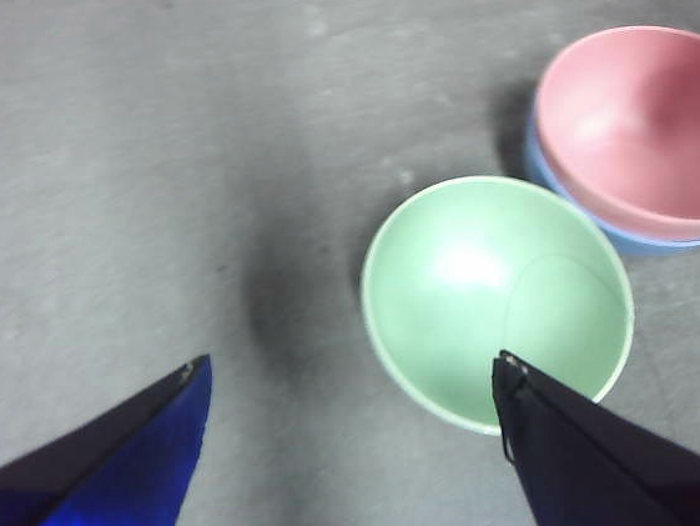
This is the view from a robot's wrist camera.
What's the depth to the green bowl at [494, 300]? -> Its depth is about 38.5 centimetres.
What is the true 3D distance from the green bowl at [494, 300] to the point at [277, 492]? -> My estimate is 18.7 centimetres.
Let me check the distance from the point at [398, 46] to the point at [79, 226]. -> Around 29.4 centimetres, point to point.
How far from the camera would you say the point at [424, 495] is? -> Close to 35.3 centimetres.
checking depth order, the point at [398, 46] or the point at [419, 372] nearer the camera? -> The closer one is the point at [419, 372].
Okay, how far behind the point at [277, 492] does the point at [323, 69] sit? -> Roughly 11.9 centimetres.
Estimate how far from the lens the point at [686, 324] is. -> Maybe 39.0 centimetres.
